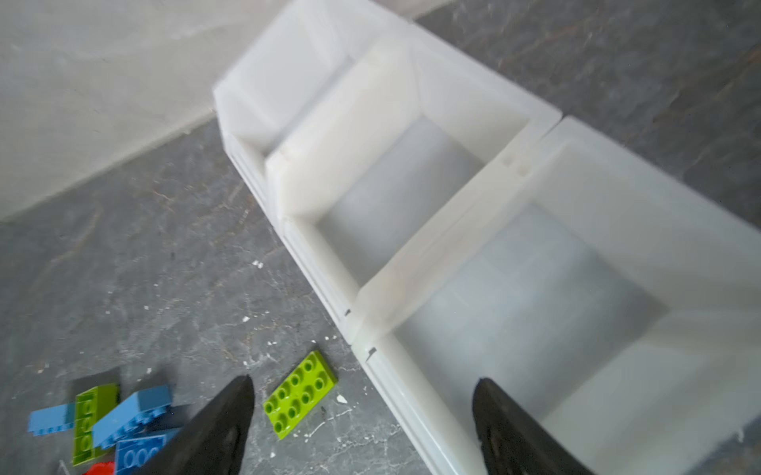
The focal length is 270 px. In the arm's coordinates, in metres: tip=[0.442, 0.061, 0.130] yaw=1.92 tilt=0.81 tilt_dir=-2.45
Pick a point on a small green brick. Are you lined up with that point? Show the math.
Small green brick: pixel (310, 381)
Going straight down, the gripper lands at: (416, 351)
Error right in the image ≈ -0.089 m
Error up in the image ≈ -0.024 m
Image right, in the arm's axes = (cos(yaw), sin(yaw)) = (cos(1.92), sin(1.92)) = (-0.342, 0.940)
Image up, in the arm's axes = (-sin(yaw), cos(yaw)) = (-0.940, -0.342)
Move = error right × image right + error up × image up = -0.089 × (-0.342, 0.940) + (-0.024) × (-0.940, -0.342) = (0.053, -0.075) m
Goal = tip + move = (0.442, 0.061) + (0.053, -0.075) = (0.495, -0.014) m
Length of the move = √(0.053² + (-0.075)²) = 0.092 m
Lined up (within 0.02 m)? 0.092 ≥ 0.02, so no
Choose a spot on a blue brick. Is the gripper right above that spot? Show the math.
Blue brick: pixel (146, 404)
Going straight down, the gripper lands at: (416, 351)
Error right in the image ≈ -0.255 m
Error up in the image ≈ -0.050 m
Image right, in the arm's axes = (cos(yaw), sin(yaw)) = (cos(1.92), sin(1.92)) = (-0.342, 0.940)
Image up, in the arm's axes = (-sin(yaw), cos(yaw)) = (-0.940, -0.342)
Move = error right × image right + error up × image up = -0.255 × (-0.342, 0.940) + (-0.050) × (-0.940, -0.342) = (0.134, -0.223) m
Goal = tip + move = (0.442, 0.061) + (0.134, -0.223) = (0.576, -0.162) m
Length of the move = √(0.134² + (-0.223)²) = 0.260 m
Lined up (within 0.02 m)? 0.260 ≥ 0.02, so no
